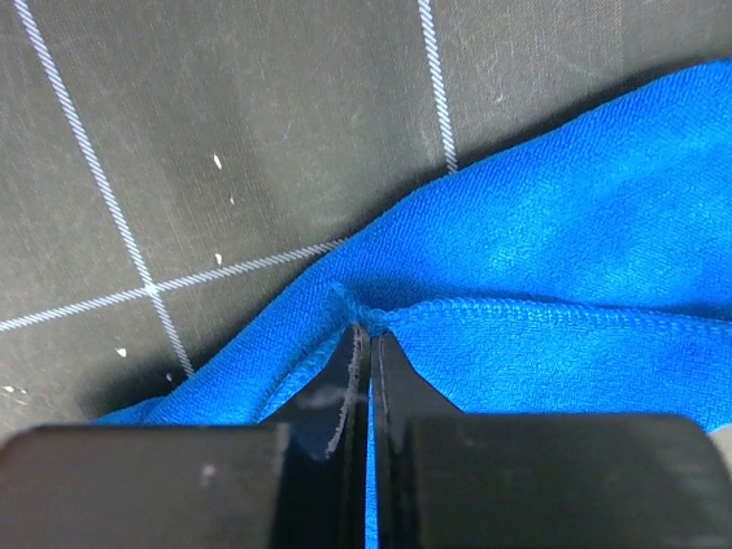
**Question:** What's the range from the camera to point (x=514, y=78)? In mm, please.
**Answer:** About 147 mm.

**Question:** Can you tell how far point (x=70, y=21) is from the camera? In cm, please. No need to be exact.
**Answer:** Looks like 14 cm.

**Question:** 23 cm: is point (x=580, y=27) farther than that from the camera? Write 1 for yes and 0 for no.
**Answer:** 0

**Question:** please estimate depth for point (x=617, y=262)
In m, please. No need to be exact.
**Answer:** The camera is 0.16 m from point (x=617, y=262).

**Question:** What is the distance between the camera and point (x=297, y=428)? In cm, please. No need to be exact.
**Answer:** The depth is 8 cm.

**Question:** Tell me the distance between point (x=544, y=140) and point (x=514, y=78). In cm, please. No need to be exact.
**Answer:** Somewhere around 2 cm.

